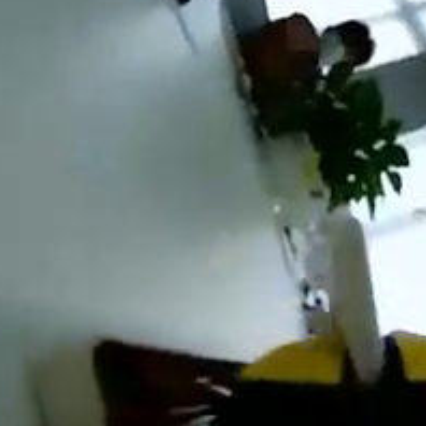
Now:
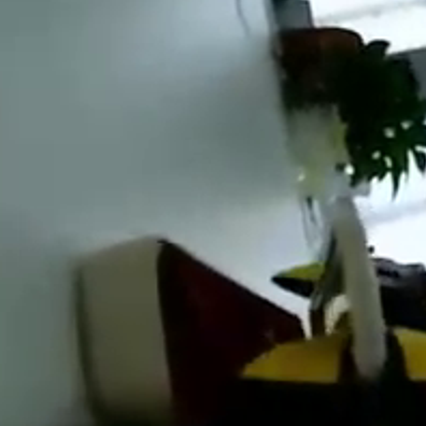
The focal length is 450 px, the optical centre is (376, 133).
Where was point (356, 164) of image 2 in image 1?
[332, 188]
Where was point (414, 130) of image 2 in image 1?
[386, 150]
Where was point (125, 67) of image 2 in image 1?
[75, 128]
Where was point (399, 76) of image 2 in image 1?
[365, 97]
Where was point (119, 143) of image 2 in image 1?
[74, 205]
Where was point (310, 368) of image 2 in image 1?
on the gripper
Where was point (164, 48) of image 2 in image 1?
[116, 100]
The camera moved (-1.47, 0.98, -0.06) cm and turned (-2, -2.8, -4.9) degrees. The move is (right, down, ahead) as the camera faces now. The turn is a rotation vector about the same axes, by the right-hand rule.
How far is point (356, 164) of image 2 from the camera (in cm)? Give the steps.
Match in image 1: (332, 188)
Lens distortion: small
Without the rotation = (332, 188) rotated by (2, 2.8, 4.9) degrees = (350, 169)
Disparity in x = 350 - 356 = -6 px, too small to triangulate
Depth by eye ~ 114.4 cm
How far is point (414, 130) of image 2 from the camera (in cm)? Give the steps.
Match in image 1: (386, 150)
Lens distortion: small
Without the rotation = (386, 150) rotated by (2, 2.8, 4.9) degrees = (407, 136)
Disparity in x = 407 - 414 = -7 px, too small to triangulate
Depth by eye ~ 115.3 cm
